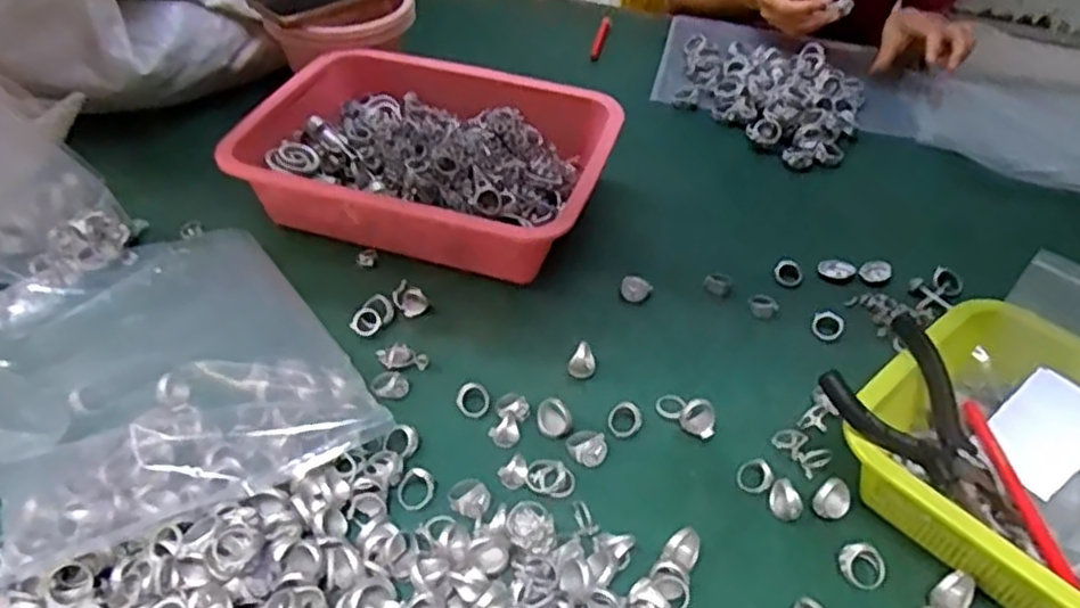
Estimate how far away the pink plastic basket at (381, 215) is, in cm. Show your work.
Edges: (250, 113), (592, 196)
Actual span ≈ 31.4 cm
Span in the image = √((592 − 250)² + (196 − 113)²) = 352 px
Focal length ≈ 780 px
Depth = focal length × actual span ÷ span in the image = 780 × 31.4 ÷ 352 = 69.6 cm
